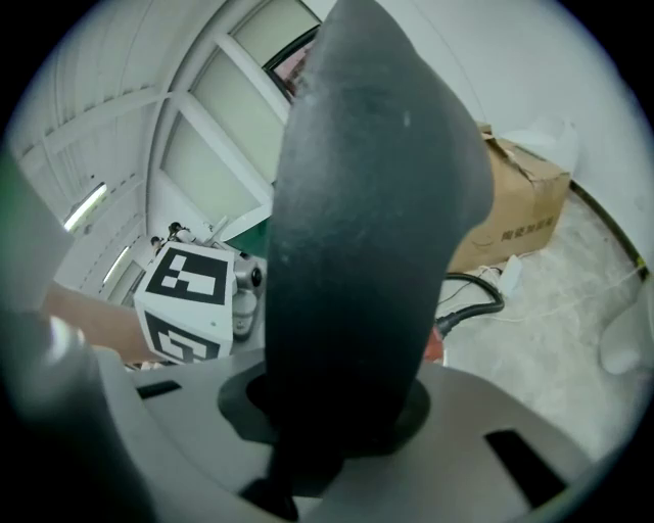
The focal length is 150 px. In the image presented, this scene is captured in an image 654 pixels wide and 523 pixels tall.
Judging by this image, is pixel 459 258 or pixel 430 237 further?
pixel 459 258

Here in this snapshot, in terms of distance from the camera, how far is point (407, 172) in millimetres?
47

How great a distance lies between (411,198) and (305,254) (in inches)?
1.62

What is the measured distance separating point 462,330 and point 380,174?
80.8 centimetres

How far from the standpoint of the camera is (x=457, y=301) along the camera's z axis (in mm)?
620

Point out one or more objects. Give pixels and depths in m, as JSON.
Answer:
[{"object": "black nozzle", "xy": [368, 226], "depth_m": 0.048}]

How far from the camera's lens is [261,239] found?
5.640 feet

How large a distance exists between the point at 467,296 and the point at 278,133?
217.3cm

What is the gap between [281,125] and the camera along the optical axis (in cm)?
128.8

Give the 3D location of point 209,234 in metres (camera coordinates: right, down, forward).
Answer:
(-2.270, -0.550, 2.498)

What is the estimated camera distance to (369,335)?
49 mm

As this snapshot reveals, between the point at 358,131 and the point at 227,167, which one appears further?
the point at 227,167

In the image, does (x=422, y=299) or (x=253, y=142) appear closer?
(x=422, y=299)

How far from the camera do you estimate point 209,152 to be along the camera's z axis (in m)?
1.544

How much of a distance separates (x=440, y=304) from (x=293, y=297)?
858 mm

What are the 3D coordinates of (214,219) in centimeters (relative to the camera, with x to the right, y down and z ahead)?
(-223.4, -86.0, 254.1)

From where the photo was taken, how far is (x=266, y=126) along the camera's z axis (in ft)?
4.306

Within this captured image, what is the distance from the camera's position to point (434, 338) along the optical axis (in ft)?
1.039
